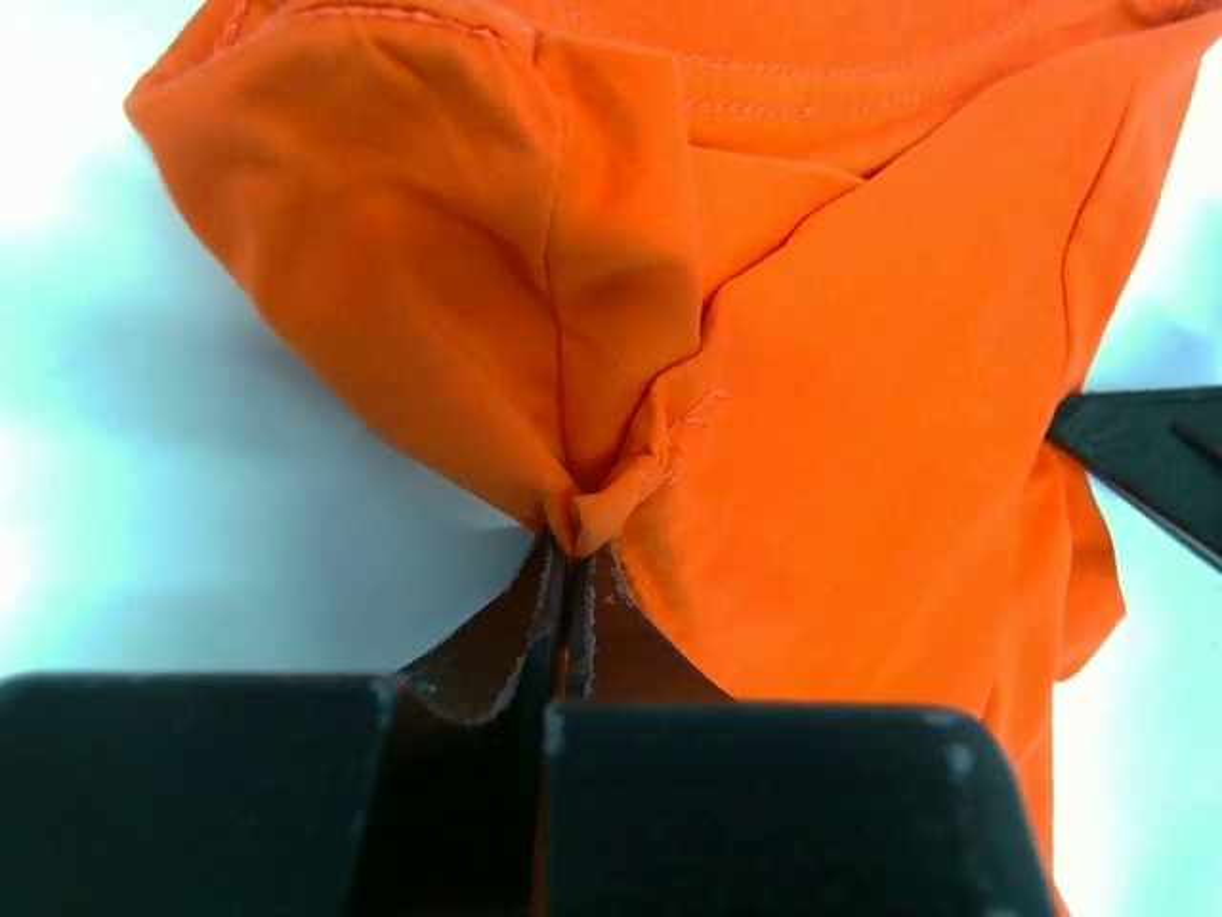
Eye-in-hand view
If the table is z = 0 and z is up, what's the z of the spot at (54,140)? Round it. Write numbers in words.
Zero centimetres.

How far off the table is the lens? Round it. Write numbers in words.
Thirteen centimetres.

